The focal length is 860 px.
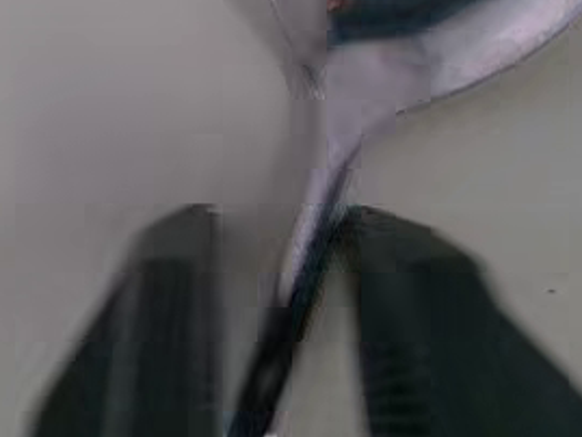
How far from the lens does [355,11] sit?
9.6 cm

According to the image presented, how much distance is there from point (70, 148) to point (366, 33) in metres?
0.038

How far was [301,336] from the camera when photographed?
95 millimetres

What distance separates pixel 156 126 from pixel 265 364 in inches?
1.27

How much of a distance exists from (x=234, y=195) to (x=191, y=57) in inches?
0.73

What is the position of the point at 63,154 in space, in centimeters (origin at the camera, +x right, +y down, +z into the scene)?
(-2.8, -0.8, 10.4)

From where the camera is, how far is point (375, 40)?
9.6cm

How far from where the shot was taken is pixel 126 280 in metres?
0.080

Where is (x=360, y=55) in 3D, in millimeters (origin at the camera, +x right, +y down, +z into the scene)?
(8, -18, 96)

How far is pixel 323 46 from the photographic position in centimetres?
9.6

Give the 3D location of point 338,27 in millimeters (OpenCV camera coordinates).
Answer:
(5, -21, 96)

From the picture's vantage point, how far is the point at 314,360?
9.7 cm

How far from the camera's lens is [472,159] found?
0.109m

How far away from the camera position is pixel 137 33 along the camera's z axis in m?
0.106

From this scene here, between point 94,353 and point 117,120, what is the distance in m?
0.040

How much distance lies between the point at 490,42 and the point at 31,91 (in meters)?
0.055

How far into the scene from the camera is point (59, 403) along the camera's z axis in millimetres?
69

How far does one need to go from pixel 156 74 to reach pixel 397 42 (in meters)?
0.030
